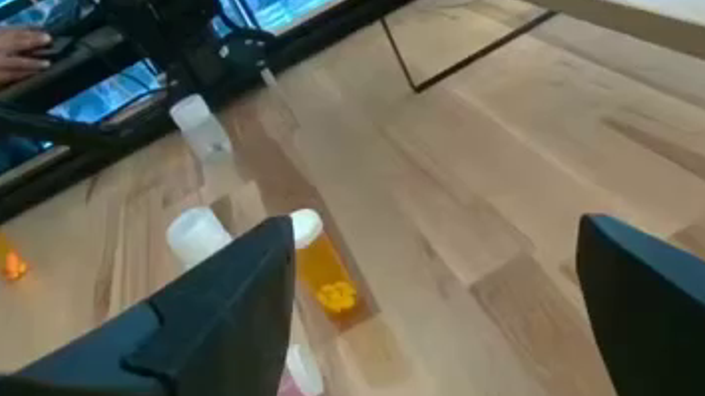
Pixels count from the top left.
[INFO] the orange-yellow bottle at 321,269 observed depth (m): 0.342
[INFO] left/right shift for the orange-yellow bottle at 321,269 (m): 0.045 left
